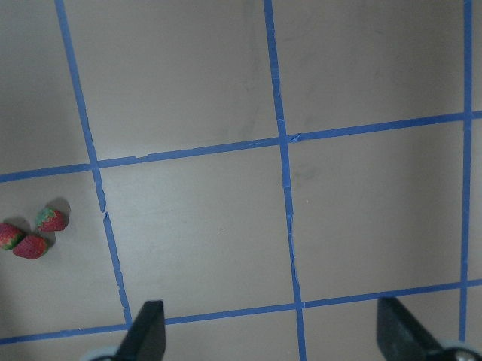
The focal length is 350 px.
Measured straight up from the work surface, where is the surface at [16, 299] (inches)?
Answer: 0.0
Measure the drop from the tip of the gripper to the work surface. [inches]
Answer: 12.0
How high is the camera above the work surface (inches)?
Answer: 17.6
